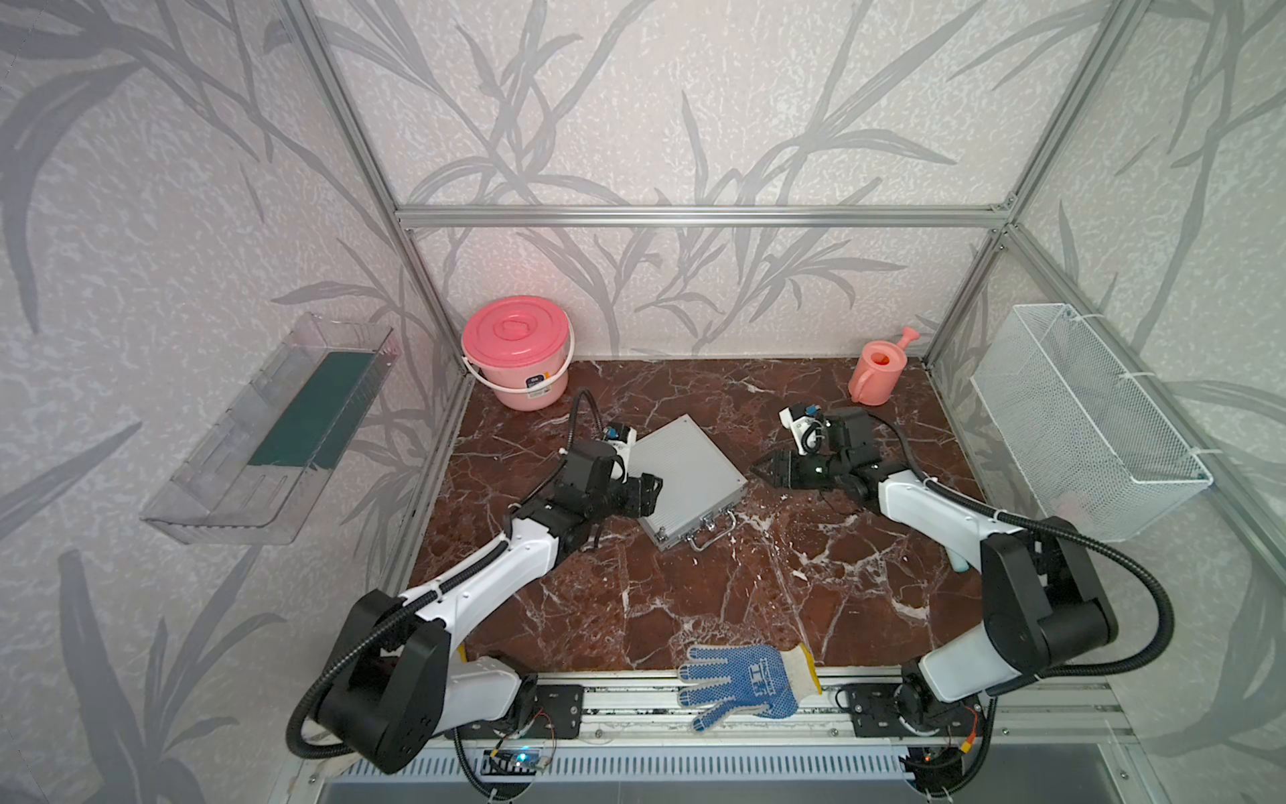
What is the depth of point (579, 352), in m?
1.263
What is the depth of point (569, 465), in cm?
66.4
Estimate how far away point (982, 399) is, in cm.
90.0
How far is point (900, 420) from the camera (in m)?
1.116
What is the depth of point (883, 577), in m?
0.886
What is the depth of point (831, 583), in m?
0.882
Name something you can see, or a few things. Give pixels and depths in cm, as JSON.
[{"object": "blue dotted work glove", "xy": [758, 680], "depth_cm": 77.7}]
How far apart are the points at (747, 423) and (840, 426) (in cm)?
38.6
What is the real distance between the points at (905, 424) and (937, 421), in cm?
7.6
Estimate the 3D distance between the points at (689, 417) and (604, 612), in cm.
41.1
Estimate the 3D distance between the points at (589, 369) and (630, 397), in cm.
13.8
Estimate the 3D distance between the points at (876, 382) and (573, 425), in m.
0.717
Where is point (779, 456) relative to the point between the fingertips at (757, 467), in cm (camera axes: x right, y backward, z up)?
2.3, 8.4, 3.0
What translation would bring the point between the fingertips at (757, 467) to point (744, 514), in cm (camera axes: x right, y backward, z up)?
-1.4, -7.2, -10.2
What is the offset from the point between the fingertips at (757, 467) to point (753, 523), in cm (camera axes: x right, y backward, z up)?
0.2, -6.0, -11.6
